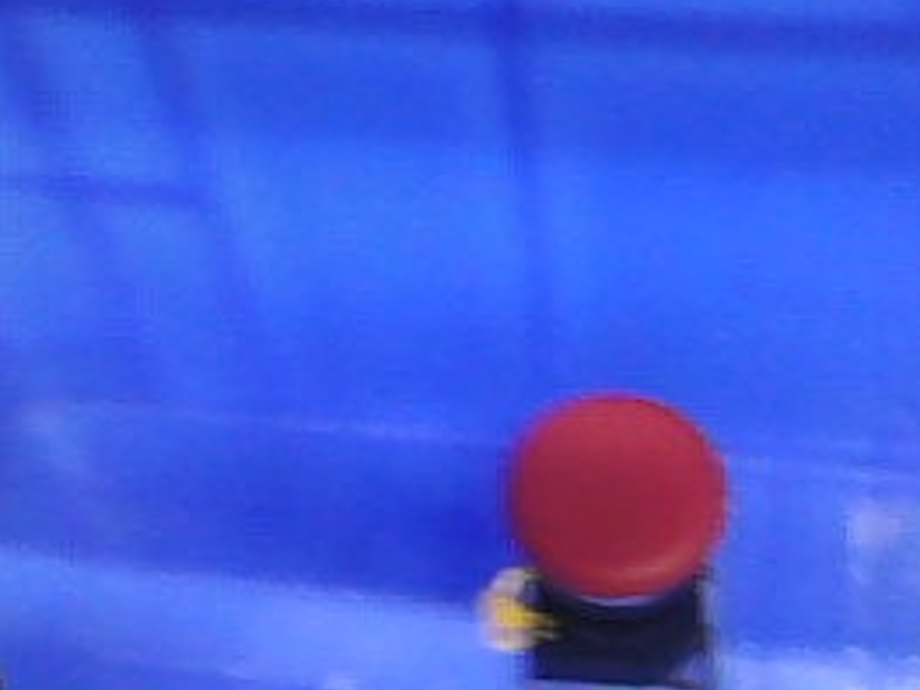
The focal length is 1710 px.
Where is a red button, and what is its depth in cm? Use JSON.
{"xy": [617, 481], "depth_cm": 28.2}
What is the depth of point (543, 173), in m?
0.304
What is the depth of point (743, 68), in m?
0.277
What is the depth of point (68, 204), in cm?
33.6
